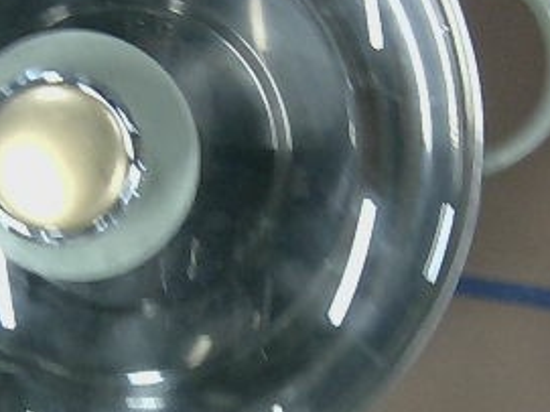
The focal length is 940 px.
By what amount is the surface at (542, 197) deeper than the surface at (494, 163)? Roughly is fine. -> 5 in
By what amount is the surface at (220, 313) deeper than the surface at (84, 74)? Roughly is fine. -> 6 in
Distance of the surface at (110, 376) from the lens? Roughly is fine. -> 15 in
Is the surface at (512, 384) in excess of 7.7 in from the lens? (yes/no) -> yes
